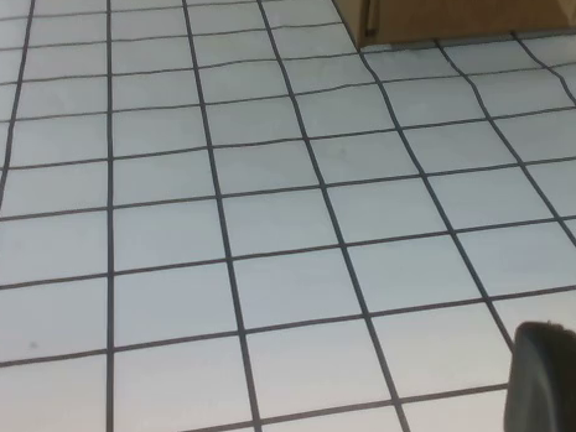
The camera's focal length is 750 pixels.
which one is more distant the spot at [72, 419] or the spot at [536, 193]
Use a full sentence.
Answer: Depth comparison of the spot at [72, 419] and the spot at [536, 193]: the farther is the spot at [536, 193].
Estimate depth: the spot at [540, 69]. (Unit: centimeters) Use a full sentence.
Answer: From where the picture was taken, the spot at [540, 69] is about 42.7cm away.
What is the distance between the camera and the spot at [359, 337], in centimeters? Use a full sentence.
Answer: Measured from the camera, the spot at [359, 337] is 28.3cm away.
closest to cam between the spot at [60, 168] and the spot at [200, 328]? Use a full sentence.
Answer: From the camera's viewpoint, the closer of the spot at [60, 168] and the spot at [200, 328] is the spot at [200, 328].
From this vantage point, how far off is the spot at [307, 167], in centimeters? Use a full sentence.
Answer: The spot at [307, 167] appears at a camera distance of 36.2cm.
